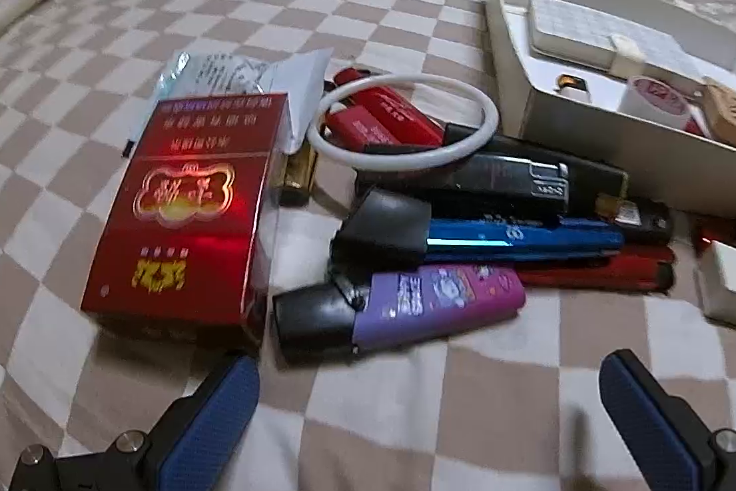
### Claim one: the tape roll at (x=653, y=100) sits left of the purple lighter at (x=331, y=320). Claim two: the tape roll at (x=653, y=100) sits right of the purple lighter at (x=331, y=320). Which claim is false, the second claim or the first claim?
the first claim

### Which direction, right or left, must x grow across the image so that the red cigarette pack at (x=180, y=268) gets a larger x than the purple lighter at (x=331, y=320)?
left

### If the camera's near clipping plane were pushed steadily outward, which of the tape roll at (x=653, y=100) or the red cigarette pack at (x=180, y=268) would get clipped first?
the red cigarette pack

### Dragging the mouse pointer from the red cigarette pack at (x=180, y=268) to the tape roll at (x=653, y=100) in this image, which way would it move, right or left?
right

